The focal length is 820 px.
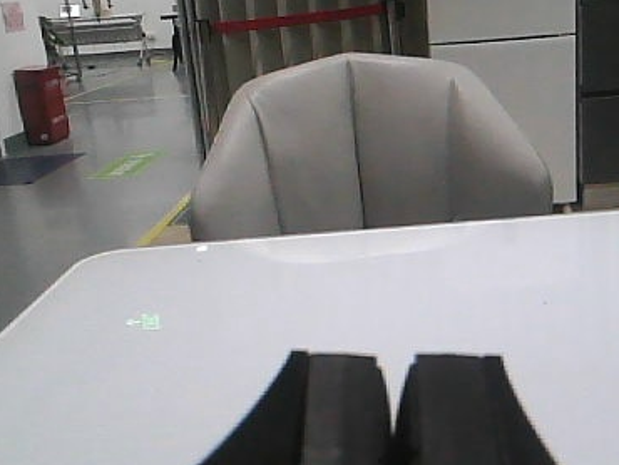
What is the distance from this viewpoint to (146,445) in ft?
1.762

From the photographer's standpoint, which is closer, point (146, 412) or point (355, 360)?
point (355, 360)

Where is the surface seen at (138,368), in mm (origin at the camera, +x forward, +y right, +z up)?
(651, -131, -105)

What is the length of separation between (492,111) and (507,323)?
548mm

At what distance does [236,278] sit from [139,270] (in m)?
0.125

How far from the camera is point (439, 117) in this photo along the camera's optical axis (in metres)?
1.149

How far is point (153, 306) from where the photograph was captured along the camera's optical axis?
78.1cm

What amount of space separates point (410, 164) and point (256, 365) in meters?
0.598

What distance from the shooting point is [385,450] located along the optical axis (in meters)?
0.095

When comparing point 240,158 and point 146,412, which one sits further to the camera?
point 240,158

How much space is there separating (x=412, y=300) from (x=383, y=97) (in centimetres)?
52.1

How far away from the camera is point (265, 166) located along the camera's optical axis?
1.147 metres

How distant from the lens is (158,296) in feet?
2.638

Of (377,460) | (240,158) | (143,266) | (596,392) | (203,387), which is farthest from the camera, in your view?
(240,158)

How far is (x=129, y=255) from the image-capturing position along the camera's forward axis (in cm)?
95.0

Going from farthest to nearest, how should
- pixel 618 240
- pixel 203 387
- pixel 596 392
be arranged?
pixel 618 240, pixel 203 387, pixel 596 392

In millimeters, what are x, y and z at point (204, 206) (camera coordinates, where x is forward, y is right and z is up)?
(1083, -134, 34)

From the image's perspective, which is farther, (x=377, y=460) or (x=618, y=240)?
(x=618, y=240)

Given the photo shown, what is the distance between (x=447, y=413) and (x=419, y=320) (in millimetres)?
582

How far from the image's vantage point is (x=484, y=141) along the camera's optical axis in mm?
1108

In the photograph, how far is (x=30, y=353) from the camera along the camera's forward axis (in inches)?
27.82

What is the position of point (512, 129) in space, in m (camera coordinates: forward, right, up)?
(1.110, 0.280, 0.142)

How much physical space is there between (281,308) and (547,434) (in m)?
0.307
